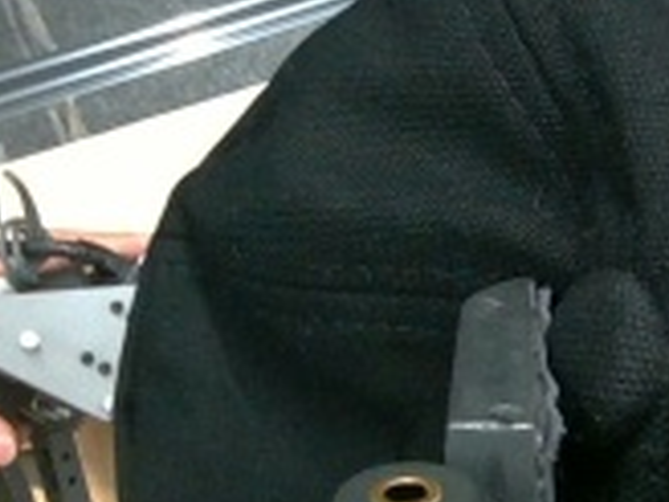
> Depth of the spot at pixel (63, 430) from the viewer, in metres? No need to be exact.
approx. 0.38 metres
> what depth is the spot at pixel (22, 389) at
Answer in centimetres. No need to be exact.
approx. 36 centimetres
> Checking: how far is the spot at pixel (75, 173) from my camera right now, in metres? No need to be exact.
approx. 0.54 metres
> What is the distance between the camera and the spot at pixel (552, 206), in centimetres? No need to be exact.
approx. 11 centimetres
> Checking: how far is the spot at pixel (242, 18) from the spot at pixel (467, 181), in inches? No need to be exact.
approx. 54 inches
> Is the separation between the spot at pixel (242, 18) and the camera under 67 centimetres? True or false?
false
